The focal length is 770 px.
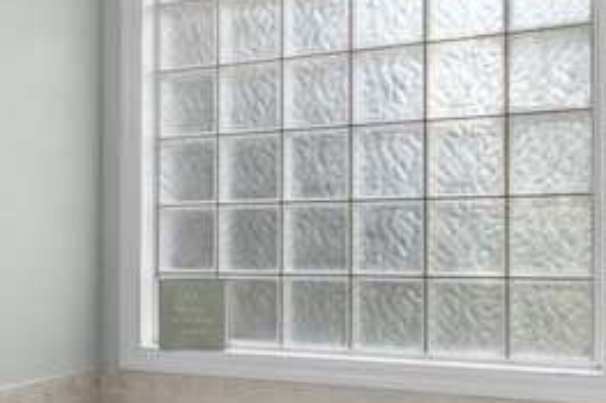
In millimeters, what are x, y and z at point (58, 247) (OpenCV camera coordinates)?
(-639, 124, 2009)

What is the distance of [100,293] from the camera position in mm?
2156

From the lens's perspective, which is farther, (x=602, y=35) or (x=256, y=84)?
(x=256, y=84)

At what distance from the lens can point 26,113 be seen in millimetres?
1920

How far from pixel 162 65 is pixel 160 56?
0.09 feet

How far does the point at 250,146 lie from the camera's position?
213cm

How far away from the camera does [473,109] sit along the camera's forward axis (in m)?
1.90

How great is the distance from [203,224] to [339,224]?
1.32 feet

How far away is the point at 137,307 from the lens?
2.12 m

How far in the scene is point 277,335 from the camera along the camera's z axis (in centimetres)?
205

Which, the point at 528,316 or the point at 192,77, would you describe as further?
the point at 192,77

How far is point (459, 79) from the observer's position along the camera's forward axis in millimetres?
1920

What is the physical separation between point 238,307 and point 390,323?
0.43 meters

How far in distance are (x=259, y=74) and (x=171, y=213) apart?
46 centimetres

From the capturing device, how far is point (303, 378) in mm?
1933

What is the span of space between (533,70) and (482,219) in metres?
0.37

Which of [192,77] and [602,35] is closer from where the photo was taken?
[602,35]

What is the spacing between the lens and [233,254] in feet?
6.94

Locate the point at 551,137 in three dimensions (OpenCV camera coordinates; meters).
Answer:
(0.58, -0.14, 1.83)

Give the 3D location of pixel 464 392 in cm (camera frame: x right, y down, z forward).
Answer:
(38, 45, 178)

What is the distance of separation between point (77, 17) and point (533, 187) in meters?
1.27
